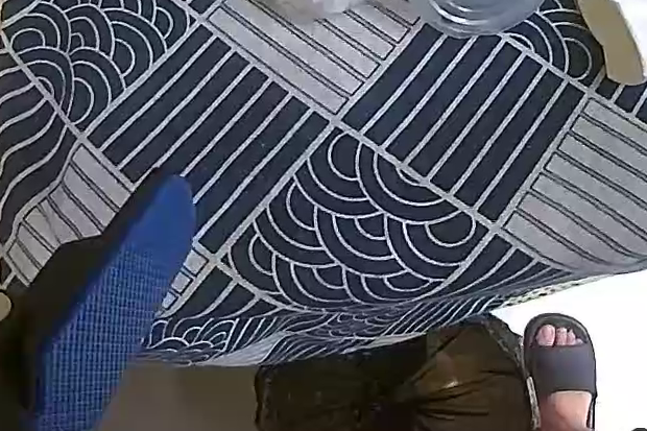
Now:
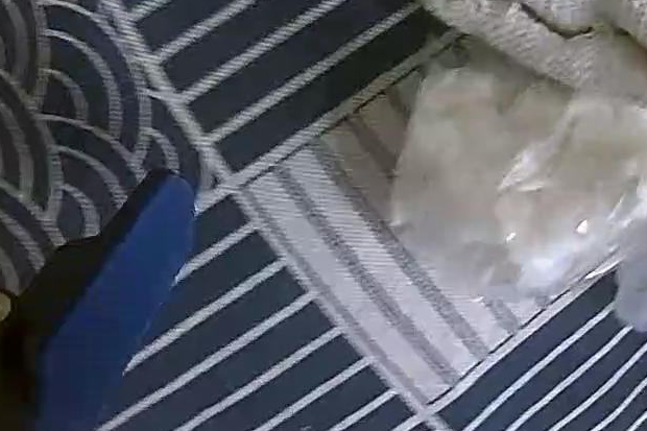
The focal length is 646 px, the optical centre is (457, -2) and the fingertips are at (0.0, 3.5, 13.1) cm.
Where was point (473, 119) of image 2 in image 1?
out of view
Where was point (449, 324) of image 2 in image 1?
[334, 62]
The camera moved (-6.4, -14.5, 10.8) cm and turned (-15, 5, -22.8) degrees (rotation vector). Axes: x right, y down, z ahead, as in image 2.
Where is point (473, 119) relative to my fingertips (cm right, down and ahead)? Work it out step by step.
Match in image 1: out of view, so can't triangulate
Depth: about 11.9 cm
Right of the camera = (x - centre x) * depth / focal length = (473 - 457) * 11.9 / 646 = 0.3 cm
Down from the camera = (y - centre y) * depth / focal length = (119 - (-2)) * 11.9 / 646 = 2.2 cm
Offset = (right, down, depth) - fingertips = (0.3, 2.2, 11.9) - (0.0, 3.5, 13.1) = (0.3, -1.3, -1.2) cm
If I closed now, would that point be between the fingertips? maybe
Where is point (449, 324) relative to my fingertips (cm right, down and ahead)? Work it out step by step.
Match in image 1: (334, 62)
Lens distortion: significant, but it mostly cancels in the depth
Without the rotation = (334, 62) rotated by (15, -5, 22.8) degrees = (291, -171)
Parallax in y = -171 - 324 = -495 px
Pixels from centre = -171 - (-2) = -169 px
Depth = (focal length * move down - pixels from centre * move ahead) / parallax = (646 * (-14.5) - (-169) * 10.8) / (-495) = (-9367 - (-1825.2)) / (-495) = -7541.8 / (-495) = 15.2 cm
Right of the camera: about -0.2 cm
Down from the camera: about 8.4 cm
Offset = (right, down, depth) - fingertips = (-0.2, 8.4, 15.2) - (0.0, 3.5, 13.1) = (-0.2, 4.9, 2.1) cm
If I closed now, would that point be between the fingertips? no
